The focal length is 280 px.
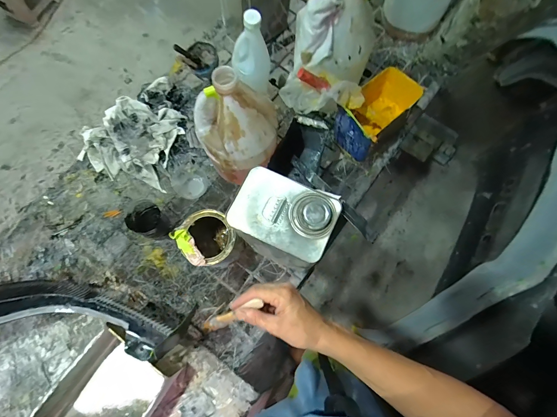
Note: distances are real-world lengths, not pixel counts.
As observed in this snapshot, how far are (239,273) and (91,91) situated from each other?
164.4 centimetres

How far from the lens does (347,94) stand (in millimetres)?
566

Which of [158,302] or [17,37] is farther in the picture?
[17,37]

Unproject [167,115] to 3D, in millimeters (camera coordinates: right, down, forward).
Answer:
(-268, -226, 682)

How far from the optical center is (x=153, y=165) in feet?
2.241

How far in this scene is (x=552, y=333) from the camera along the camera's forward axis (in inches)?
40.03

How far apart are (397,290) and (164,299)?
3.795ft

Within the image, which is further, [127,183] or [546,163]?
[546,163]

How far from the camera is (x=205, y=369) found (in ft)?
1.915

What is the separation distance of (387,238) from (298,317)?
48.86 inches

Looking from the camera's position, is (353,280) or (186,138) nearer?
(186,138)

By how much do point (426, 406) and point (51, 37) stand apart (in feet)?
8.174

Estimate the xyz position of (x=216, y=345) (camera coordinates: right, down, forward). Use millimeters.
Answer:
(-136, 299, 609)

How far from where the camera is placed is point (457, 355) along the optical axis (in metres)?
0.895

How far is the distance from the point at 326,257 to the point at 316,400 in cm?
95.3

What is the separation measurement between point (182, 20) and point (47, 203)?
1571 millimetres

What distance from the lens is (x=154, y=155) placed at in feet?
2.213

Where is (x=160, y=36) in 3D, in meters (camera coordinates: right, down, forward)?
(-0.732, -1.070, 1.756)

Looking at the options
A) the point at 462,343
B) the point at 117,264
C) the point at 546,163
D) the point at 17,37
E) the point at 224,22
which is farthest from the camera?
the point at 17,37

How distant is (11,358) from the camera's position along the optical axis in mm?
591

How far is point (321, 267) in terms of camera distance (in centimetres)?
141.6

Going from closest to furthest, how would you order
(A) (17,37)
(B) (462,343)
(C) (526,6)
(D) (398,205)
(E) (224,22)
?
(C) (526,6)
(E) (224,22)
(B) (462,343)
(D) (398,205)
(A) (17,37)

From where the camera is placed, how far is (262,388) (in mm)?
1296
